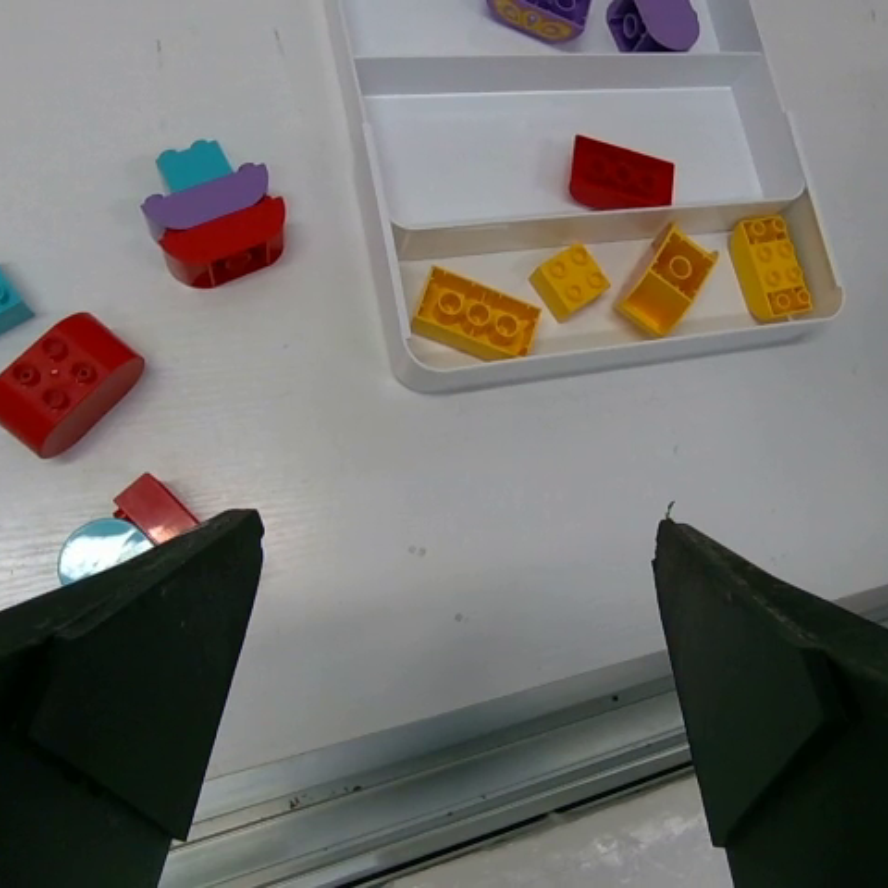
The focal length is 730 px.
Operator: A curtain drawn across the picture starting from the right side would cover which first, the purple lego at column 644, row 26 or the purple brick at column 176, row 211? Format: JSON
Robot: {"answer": "the purple lego"}
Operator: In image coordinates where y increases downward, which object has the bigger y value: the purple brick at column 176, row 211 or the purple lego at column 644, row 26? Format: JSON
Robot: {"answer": "the purple brick"}
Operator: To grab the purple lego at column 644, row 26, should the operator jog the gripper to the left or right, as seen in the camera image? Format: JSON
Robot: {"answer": "right"}
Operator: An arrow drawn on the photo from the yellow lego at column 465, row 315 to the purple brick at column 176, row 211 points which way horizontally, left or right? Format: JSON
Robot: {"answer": "left"}
